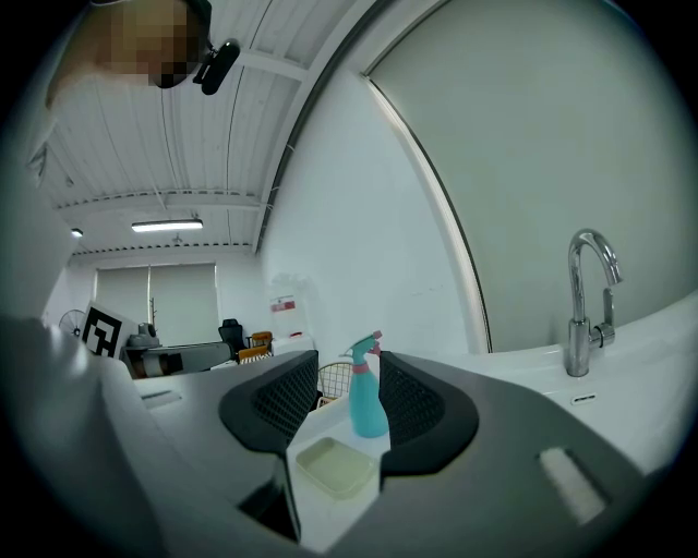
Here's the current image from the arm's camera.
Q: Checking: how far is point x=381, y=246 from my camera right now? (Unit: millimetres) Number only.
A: 613
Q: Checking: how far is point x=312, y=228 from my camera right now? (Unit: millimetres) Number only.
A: 1118
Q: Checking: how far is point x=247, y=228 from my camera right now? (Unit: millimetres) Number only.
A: 3014
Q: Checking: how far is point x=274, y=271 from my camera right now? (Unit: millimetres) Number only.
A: 2227
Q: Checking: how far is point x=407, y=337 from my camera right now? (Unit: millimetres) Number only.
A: 526
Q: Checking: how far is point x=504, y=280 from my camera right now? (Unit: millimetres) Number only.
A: 415
